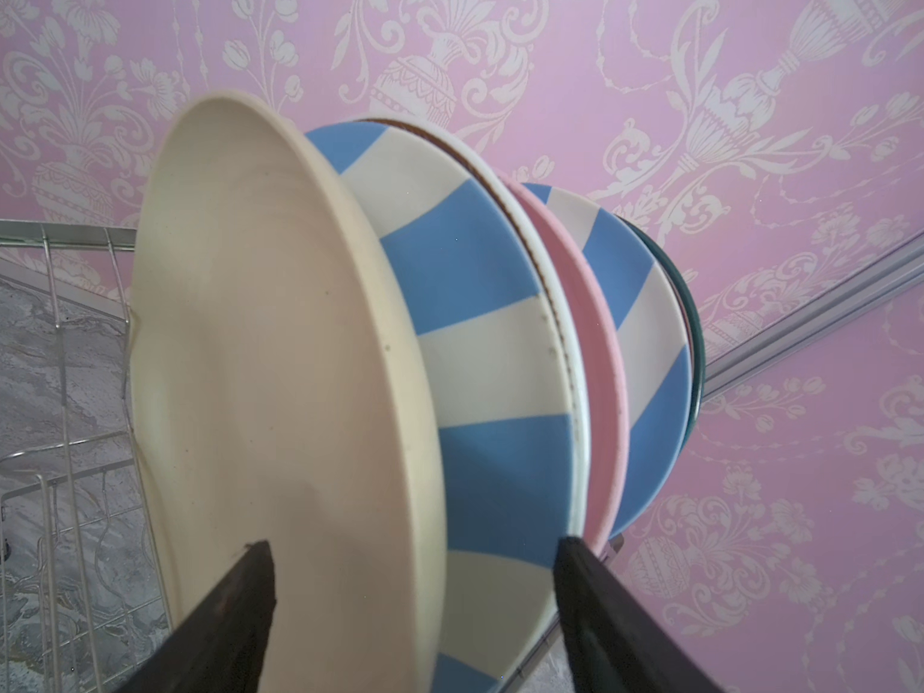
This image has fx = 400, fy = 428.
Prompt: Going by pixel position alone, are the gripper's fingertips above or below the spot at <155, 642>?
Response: Above.

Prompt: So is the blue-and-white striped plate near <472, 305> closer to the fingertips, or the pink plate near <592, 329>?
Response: The blue-and-white striped plate.

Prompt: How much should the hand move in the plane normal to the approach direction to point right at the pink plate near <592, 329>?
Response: Right by 5.6 cm; up by 3.2 cm.

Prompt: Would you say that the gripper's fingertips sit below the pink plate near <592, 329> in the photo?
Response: Yes.

